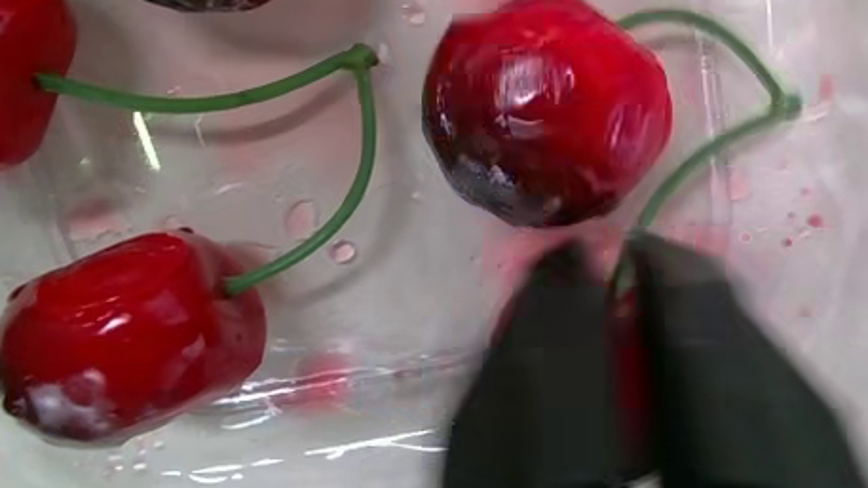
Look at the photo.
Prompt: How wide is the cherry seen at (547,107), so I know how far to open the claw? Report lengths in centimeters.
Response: around 3 centimeters

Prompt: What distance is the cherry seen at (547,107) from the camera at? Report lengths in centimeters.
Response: around 9 centimeters

